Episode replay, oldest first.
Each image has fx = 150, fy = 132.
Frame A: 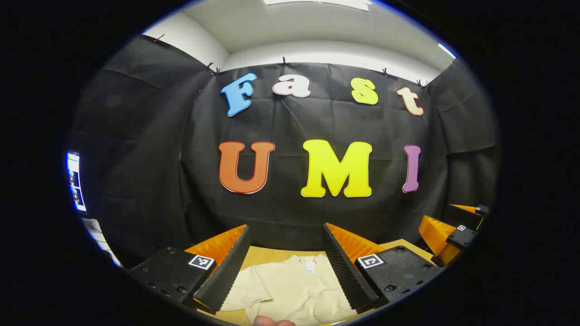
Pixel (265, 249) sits 588 mm from the camera.
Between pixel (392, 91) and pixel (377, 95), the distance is 165 mm.
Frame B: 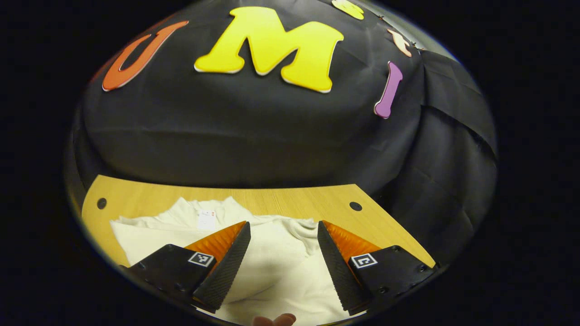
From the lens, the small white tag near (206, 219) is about 270 mm away.
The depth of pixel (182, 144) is 269 mm.
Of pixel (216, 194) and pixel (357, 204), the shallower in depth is pixel (216, 194).
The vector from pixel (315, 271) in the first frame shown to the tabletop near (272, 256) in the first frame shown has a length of 216 mm.
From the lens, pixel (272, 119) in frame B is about 323 mm away.
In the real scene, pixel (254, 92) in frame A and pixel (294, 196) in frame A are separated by 694 mm, point to point.
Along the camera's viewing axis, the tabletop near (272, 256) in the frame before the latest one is 533 mm out.
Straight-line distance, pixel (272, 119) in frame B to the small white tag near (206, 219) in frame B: 307 mm.
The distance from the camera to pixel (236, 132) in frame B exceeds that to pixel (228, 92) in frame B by 58 mm.
